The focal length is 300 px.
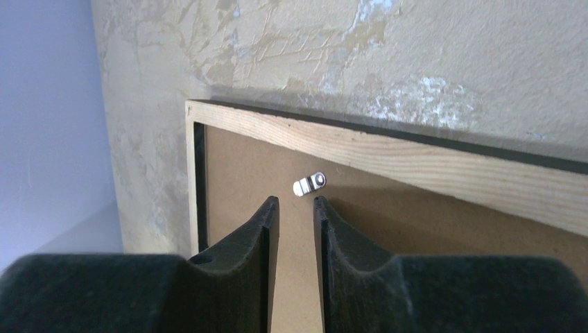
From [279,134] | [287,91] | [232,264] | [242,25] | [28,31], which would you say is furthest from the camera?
[28,31]

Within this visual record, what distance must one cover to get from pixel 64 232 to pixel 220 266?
644 mm

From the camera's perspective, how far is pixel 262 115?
161 millimetres

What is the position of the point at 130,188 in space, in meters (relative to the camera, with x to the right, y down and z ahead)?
(-0.267, 0.026, 0.473)

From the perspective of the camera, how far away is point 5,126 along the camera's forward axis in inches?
18.56

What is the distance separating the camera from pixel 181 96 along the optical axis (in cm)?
28.1

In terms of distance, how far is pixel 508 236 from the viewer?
0.094 meters

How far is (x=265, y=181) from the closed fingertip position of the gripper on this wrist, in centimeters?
4.1

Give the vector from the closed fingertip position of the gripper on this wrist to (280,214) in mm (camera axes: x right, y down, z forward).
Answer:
(-10, 10, 30)

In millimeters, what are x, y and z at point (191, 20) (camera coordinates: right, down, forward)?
(-89, -124, 245)

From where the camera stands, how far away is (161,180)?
0.356 meters

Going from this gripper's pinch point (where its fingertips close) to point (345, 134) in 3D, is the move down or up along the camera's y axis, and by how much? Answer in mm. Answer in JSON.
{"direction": "up", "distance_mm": 30}

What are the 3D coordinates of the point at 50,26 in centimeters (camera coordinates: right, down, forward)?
(-40.7, -23.6, 48.6)

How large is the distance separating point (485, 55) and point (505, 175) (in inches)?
1.68

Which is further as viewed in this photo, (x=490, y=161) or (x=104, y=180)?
(x=104, y=180)

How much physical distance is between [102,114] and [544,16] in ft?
2.111

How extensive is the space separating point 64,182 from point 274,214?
1.915 feet

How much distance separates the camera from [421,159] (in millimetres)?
101

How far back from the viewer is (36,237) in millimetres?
522

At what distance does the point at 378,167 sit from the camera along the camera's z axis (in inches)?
4.49

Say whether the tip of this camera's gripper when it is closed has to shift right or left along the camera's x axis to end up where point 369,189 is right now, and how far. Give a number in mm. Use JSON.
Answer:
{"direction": "right", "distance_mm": 32}

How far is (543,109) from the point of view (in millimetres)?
91

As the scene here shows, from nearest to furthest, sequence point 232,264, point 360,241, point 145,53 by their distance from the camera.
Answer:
point 232,264
point 360,241
point 145,53

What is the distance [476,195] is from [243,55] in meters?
0.165

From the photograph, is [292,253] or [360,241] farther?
[292,253]

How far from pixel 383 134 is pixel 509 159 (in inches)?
1.66
